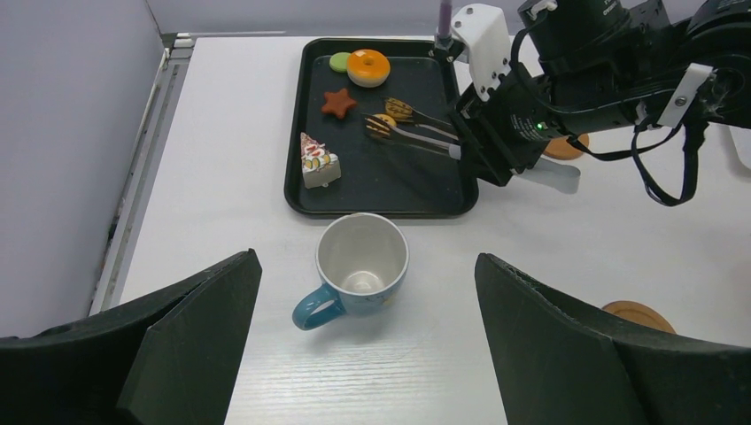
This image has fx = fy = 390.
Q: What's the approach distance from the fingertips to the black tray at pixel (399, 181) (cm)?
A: 27.4 cm ahead.
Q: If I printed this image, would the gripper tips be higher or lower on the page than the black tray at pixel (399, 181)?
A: In the image, the gripper tips appear lower than the black tray at pixel (399, 181).
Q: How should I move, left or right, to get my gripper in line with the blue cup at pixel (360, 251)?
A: Left, judging by the image.
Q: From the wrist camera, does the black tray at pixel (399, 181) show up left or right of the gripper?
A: Right.
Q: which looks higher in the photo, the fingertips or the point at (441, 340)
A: The fingertips are higher in the photo.
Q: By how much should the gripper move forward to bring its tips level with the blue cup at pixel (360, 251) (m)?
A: 0.141 m forward.
